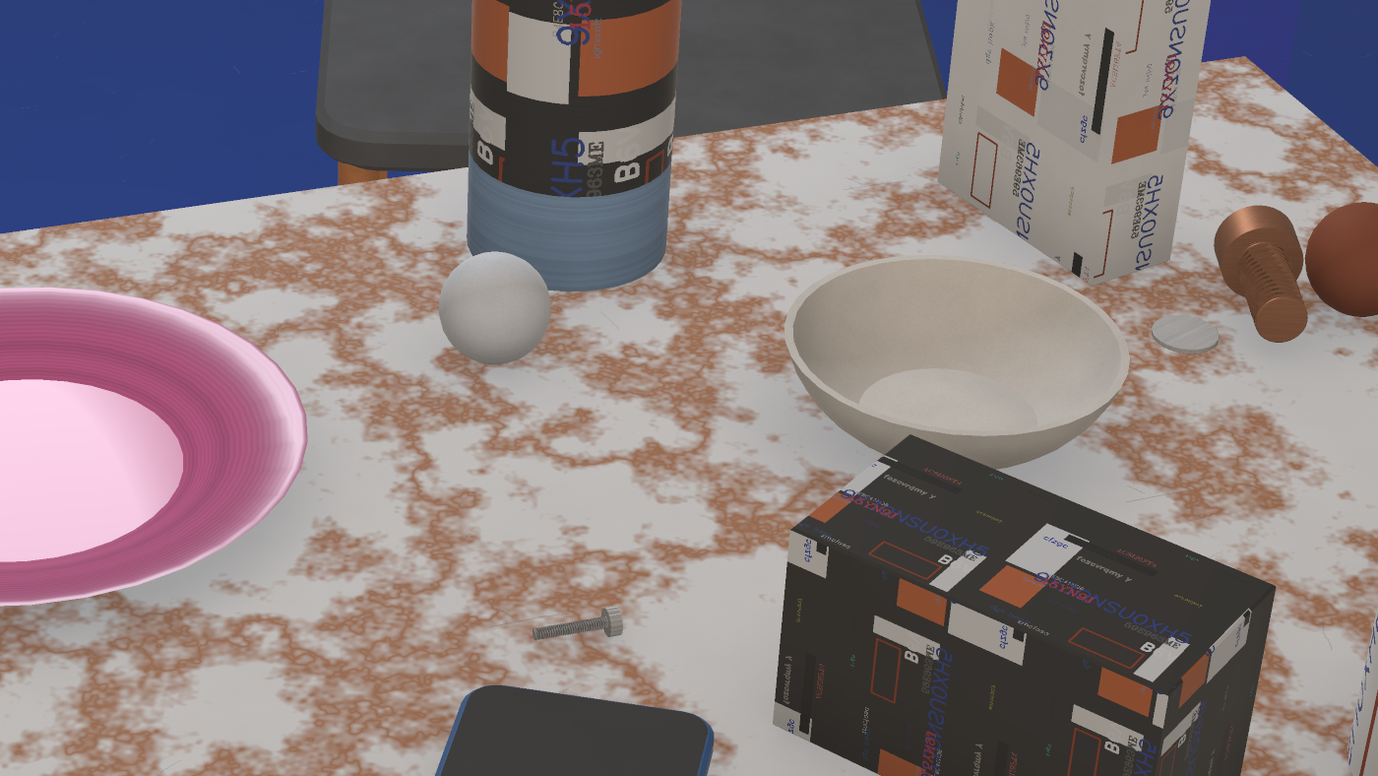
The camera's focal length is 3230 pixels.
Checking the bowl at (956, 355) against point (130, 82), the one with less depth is the bowl at (956, 355).
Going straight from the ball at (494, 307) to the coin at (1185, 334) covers 10 inches.
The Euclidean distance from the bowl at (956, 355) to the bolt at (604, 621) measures 8 inches.
